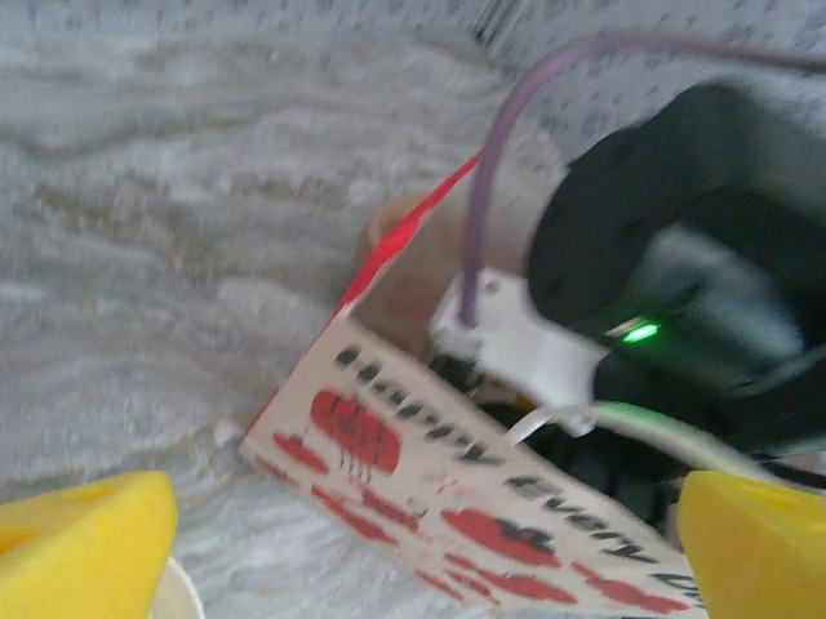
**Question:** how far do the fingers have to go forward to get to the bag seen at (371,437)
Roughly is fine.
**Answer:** 11 cm along the approach axis.

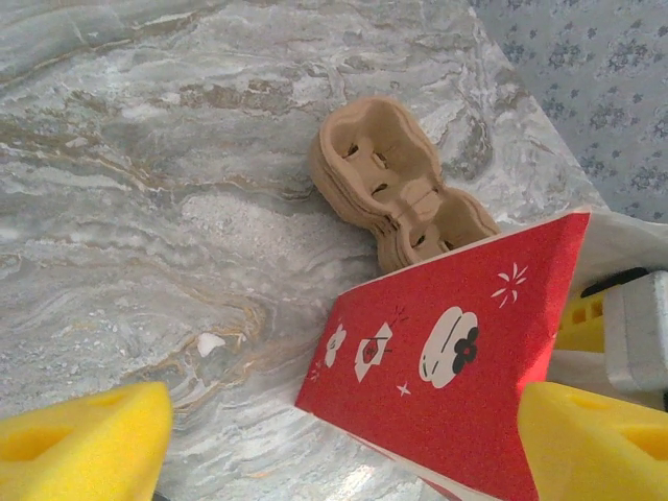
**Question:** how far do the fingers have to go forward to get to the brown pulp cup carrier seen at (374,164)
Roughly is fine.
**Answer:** 34 cm along the approach axis.

